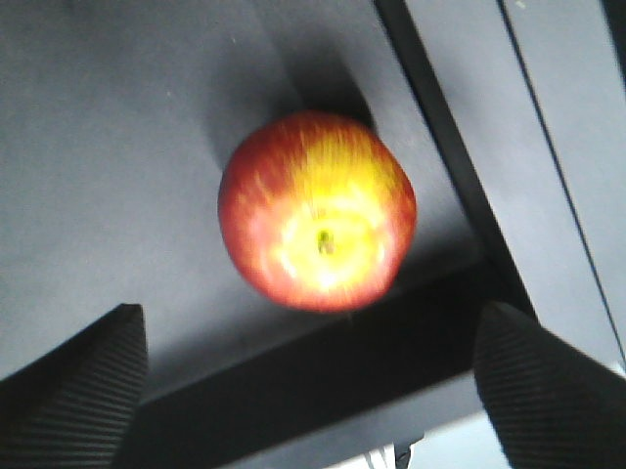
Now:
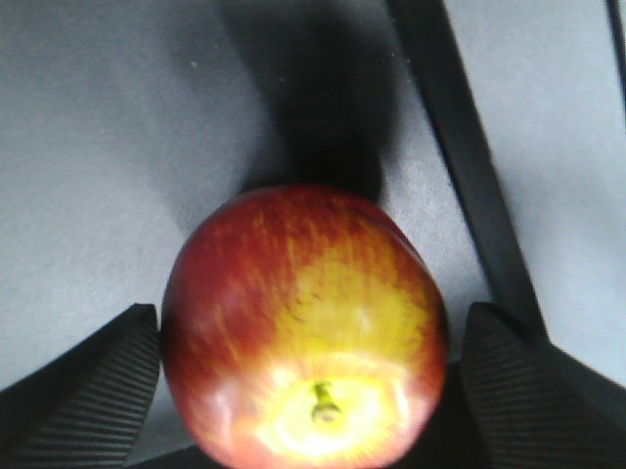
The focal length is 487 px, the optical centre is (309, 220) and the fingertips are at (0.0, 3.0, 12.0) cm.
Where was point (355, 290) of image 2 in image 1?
[343, 159]
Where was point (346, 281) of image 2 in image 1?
[338, 154]
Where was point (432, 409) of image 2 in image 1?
[400, 249]
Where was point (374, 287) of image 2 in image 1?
[356, 158]
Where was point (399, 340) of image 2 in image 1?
[374, 191]
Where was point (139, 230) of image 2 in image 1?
[193, 162]
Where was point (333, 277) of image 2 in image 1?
[329, 152]
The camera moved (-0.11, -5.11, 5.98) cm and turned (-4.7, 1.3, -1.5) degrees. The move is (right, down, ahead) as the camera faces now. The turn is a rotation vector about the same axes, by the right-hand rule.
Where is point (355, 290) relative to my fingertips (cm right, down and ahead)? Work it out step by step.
Match in image 1: (343, 159)
Lens distortion: small
With the camera's turn undone = (343, 159) rotated by (4.7, -1.3, 1.5) degrees = (334, 119)
Disparity in y = 119 - 290 = -171 px
Pixels from centre = 119 - 220 = -101 px
Depth = (focal length * move down - pixels from centre * move ahead) / disparity = (487 * (-5.11) - (-101) * 5.98) / (-171) = (-2488.57 - (-603.98)) / (-171) = -1884.59 / (-171) = 11.0 cm
Right of the camera = (x - centre x) * depth / focal length = (355 - 309) * 11.0 / 487 = 1.0 cm
Down from the camera = (y - centre y) * depth / focal length = (290 - 220) * 11.0 / 487 = 1.6 cm
From the fingertips = (right, down, depth) - fingertips = (1.0, 1.6, 11.0) - (0.0, 3.0, 12.0) = (1.0, -1.4, -1.0) cm
Between the fingers? maybe
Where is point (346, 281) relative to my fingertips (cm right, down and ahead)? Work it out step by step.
Match in image 1: (338, 154)
Lens distortion: small
With the camera's turn undone = (338, 154) rotated by (4.7, -1.3, 1.5) degrees = (330, 114)
Disparity in y = 114 - 281 = -167 px
Pixels from centre = 114 - 220 = -106 px
Depth = (focal length * move down - pixels from centre * move ahead) / disparity = (487 * (-5.11) - (-106) * 5.98) / (-167) = (-2488.57 - (-633.88)) / (-167) = -1854.69 / (-167) = 11.1 cm
Right of the camera = (x - centre x) * depth / focal length = (346 - 309) * 11.1 / 487 = 0.8 cm
Down from the camera = (y - centre y) * depth / focal length = (281 - 220) * 11.1 / 487 = 1.4 cm
From the fingertips = (right, down, depth) - fingertips = (0.8, 1.4, 11.1) - (0.0, 3.0, 12.0) = (0.8, -1.6, -0.9) cm
Between the fingers? no
